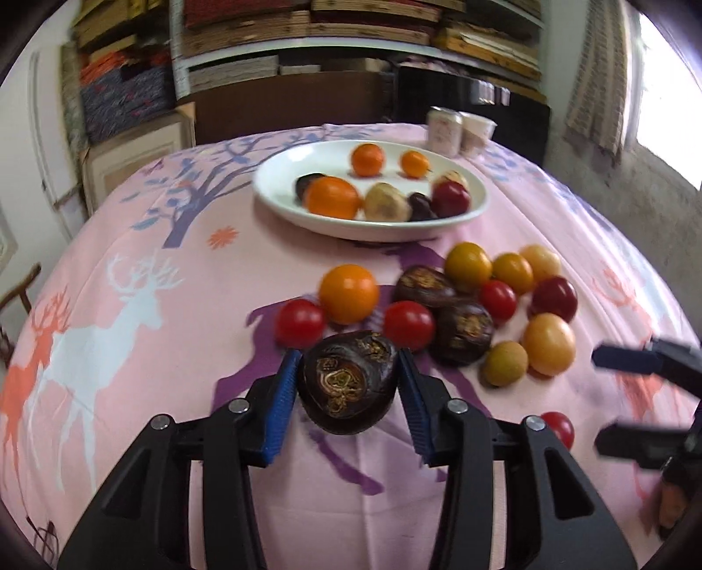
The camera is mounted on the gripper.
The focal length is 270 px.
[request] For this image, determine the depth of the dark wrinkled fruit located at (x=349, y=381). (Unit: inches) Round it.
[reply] 4 in
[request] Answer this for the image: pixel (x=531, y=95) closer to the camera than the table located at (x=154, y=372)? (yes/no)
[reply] No
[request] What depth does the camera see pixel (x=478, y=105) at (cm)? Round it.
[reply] 94 cm
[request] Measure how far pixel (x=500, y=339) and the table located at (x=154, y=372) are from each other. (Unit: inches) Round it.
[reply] 9 in
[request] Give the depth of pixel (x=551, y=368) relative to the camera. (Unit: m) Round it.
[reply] 0.13 m
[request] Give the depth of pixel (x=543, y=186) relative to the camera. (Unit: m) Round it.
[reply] 0.35 m
